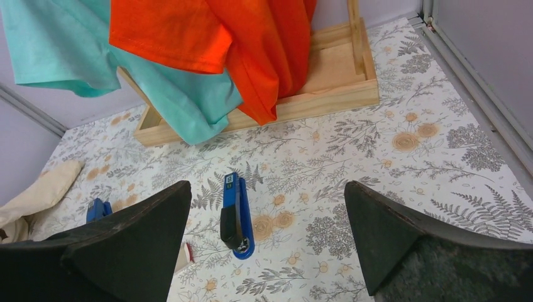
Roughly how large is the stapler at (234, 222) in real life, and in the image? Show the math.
Actual span ~ 14.6 cm
Endpoints: (229, 174), (239, 258)
Span in the image = sqrt((239 - 229)**2 + (258 - 174)**2) = 85 px
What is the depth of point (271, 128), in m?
0.58
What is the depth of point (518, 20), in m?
0.38
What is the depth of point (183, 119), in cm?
51.6
